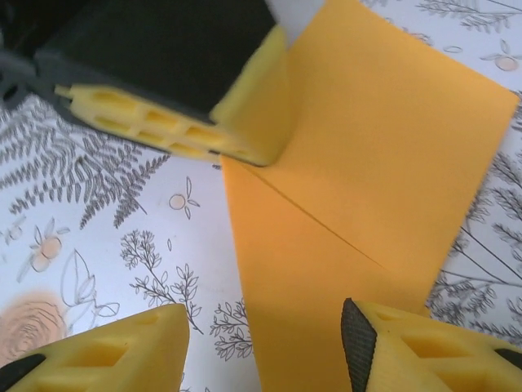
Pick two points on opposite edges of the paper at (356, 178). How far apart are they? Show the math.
Actual size ≈ 15.5 cm
Edge pixels: (255, 350), (432, 49)
Apparent size = √((432 - 255)² + (350 - 49)²) = 349 px
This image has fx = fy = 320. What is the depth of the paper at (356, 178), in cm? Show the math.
Depth = focal length × actual size / apparent size = 320 × 15.5 / 349 = 14.2 cm
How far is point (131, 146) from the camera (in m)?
0.174
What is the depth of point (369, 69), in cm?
14.5
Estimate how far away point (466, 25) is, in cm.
17.3
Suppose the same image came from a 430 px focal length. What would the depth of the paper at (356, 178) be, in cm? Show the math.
Depth = focal length × actual size / apparent size = 430 × 15.5 / 349 = 19.1 cm
